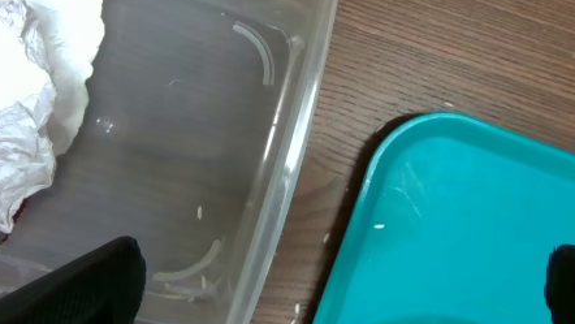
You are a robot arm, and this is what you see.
How far forward along the approach axis does the teal tray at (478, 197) sit relative to the gripper's fingertips? I need it in millimetres. Just the number.
141
How far forward along the approach axis does the white tissue at (14, 13) sit relative to the gripper's fingertips? I need it in millimetres. Just the number.
114
sideways move needed to align with the white tissue at (14, 13)? I need it in millimetres. Just the number. Use signs: + is right.
-146
how far is the white tissue at (14, 13) off the gripper line vertically in the hand cam
I need it in millimetres. Just the number. Count up as positive.
30
The teal tray, left or right of the fingertips, and how much? I need it in millimetres. Just the number. Count right as positive.
81
